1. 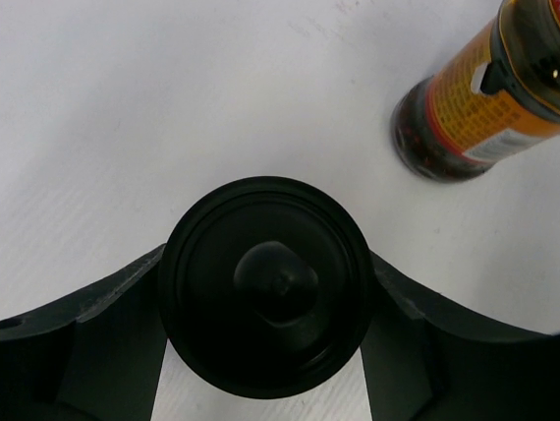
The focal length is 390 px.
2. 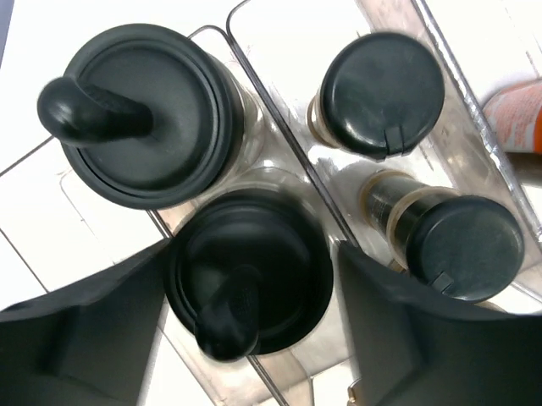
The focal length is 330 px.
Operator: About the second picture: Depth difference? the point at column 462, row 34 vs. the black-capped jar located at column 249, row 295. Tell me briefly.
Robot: 10.2 centimeters.
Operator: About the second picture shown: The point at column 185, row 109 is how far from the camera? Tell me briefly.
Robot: Roughly 10.5 centimeters.
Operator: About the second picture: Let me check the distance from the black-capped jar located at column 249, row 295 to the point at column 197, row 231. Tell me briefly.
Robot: Straight line: 3.1 centimeters.
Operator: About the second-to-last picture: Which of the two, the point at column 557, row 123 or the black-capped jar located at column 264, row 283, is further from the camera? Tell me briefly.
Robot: The point at column 557, row 123 lies farther out.
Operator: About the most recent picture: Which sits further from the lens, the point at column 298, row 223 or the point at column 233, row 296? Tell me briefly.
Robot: The point at column 298, row 223 is the more distant one.
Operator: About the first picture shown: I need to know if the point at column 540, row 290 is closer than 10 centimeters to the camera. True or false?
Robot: false
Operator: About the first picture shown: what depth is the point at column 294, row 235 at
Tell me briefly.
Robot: Looks like 10.6 centimeters.
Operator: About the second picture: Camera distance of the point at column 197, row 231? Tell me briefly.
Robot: Looks like 11.3 centimeters.
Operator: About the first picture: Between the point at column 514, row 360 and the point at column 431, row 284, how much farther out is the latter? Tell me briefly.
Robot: The point at column 431, row 284 is farther by 17.8 centimeters.
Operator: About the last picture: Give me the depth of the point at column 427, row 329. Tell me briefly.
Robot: 6.5 centimeters or so.
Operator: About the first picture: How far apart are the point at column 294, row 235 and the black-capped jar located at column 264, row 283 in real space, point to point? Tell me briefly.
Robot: Estimated: 1.7 centimeters.
